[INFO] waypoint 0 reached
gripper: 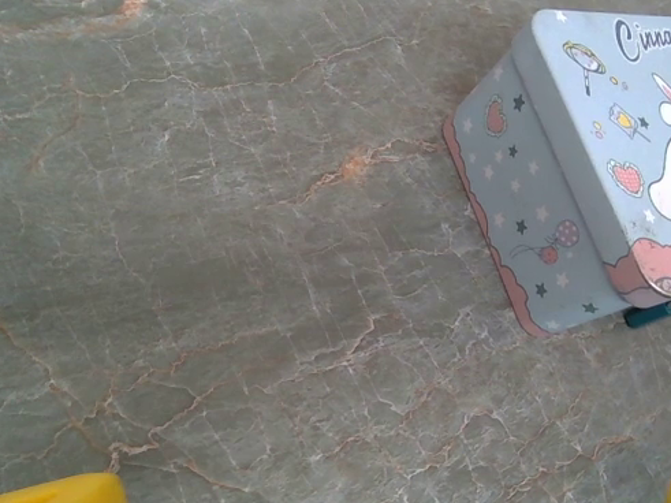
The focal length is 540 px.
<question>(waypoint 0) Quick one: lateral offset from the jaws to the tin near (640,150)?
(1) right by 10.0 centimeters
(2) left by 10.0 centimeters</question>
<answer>1</answer>
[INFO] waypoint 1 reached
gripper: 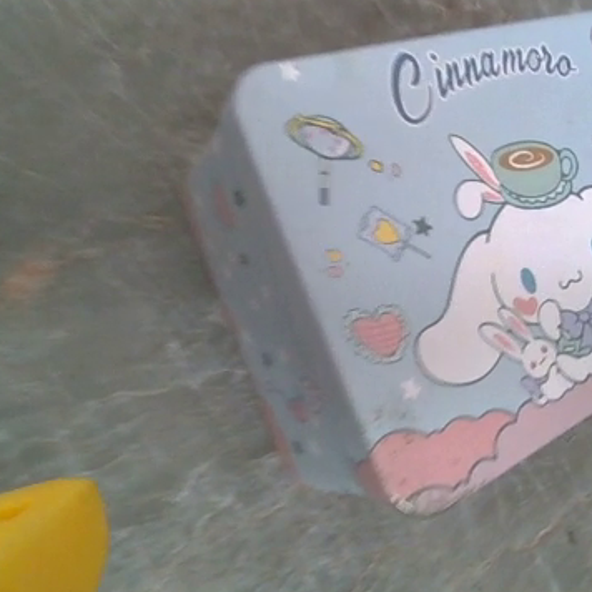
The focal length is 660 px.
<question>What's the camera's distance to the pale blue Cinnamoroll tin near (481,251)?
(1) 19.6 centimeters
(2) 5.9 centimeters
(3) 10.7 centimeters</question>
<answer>1</answer>
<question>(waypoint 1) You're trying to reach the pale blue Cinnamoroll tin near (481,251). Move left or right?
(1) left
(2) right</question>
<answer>2</answer>
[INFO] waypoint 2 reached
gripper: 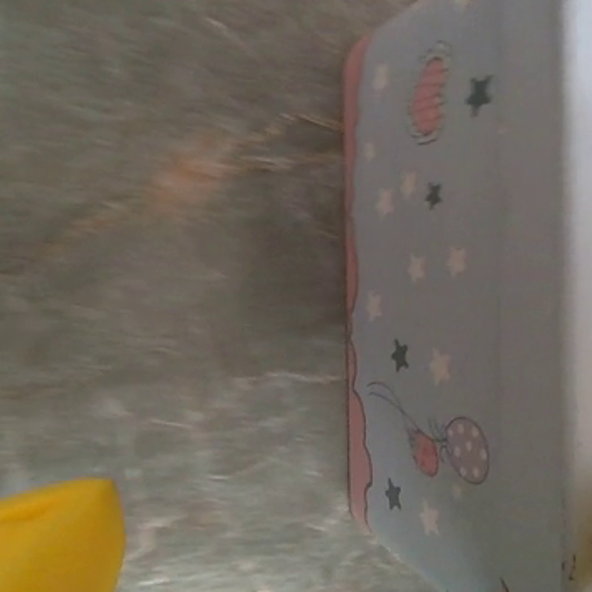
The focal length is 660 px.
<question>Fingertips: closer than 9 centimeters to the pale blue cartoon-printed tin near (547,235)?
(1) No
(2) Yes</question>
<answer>2</answer>
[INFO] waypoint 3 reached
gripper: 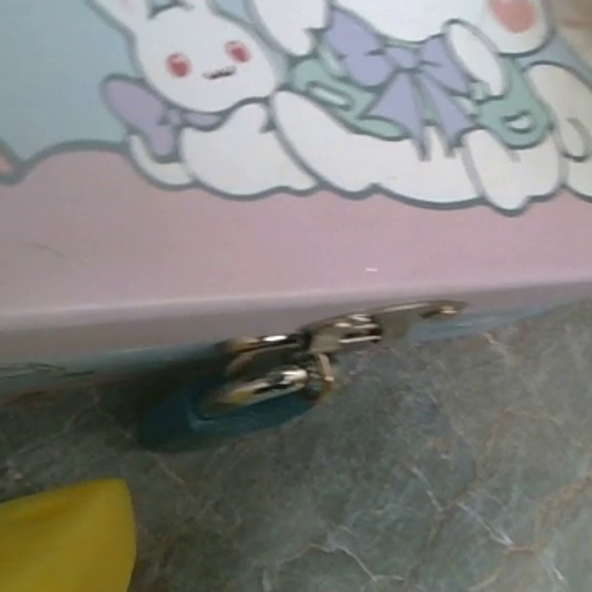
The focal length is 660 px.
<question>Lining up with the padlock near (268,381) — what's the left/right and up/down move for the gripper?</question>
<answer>left by 1.3 centimeters, then up by 2.0 centimeters</answer>
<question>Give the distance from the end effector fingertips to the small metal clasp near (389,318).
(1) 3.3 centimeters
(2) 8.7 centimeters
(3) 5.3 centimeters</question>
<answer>1</answer>
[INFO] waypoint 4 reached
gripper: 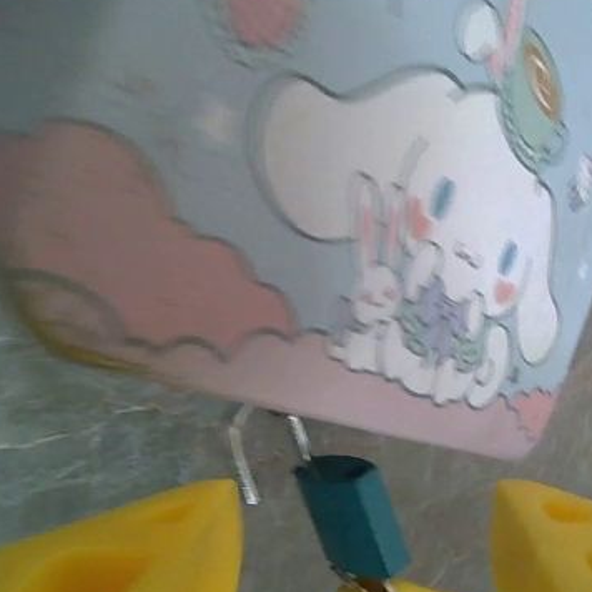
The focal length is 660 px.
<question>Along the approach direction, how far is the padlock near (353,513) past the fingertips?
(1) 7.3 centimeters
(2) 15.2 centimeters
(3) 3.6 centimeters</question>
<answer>3</answer>
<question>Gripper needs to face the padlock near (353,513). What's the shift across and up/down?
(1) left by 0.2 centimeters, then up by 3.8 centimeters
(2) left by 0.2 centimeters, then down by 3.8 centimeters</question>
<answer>2</answer>
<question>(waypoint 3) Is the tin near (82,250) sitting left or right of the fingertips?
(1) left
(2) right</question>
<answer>1</answer>
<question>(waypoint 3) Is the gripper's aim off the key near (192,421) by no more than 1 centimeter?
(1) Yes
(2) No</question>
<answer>2</answer>
